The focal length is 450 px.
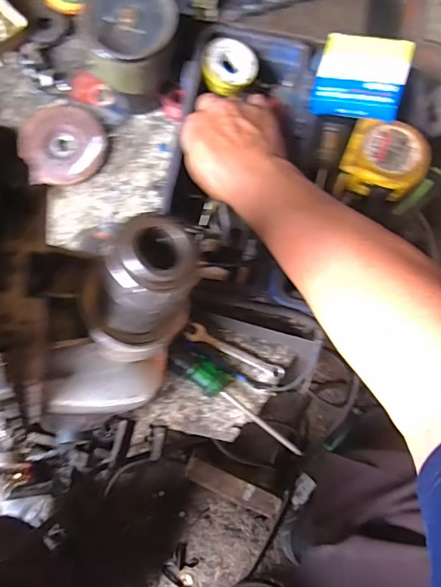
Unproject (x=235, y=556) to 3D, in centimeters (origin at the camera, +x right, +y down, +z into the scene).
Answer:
(2.5, 43.3, 71.9)

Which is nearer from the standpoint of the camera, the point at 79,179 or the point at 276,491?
the point at 79,179

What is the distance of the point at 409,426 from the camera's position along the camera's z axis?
11.35 inches

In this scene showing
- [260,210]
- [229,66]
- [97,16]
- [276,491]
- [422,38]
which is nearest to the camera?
[260,210]

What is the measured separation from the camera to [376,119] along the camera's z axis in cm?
43.5

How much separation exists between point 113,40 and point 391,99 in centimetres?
26.3

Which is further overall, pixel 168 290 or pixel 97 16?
pixel 97 16

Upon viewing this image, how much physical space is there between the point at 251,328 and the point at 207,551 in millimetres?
451

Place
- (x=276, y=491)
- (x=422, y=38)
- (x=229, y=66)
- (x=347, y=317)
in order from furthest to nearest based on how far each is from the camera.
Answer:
(x=276, y=491), (x=422, y=38), (x=229, y=66), (x=347, y=317)

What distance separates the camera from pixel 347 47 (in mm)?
448

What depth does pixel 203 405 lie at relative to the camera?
47.1cm

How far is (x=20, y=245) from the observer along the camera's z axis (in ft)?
0.628

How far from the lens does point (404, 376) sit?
286 mm

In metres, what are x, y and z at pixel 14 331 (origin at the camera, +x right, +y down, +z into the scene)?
(-0.083, 0.015, 0.178)

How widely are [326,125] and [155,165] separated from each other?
7.52 inches

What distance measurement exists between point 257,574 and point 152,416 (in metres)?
0.435

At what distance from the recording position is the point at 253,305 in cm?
43.7

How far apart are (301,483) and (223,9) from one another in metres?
0.680

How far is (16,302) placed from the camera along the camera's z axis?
18.2 cm

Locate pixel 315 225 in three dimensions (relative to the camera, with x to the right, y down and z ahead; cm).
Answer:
(7.1, -5.0, 33.3)

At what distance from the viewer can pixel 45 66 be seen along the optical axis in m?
0.518

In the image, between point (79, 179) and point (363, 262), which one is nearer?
point (363, 262)

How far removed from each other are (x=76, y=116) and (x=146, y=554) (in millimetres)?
700
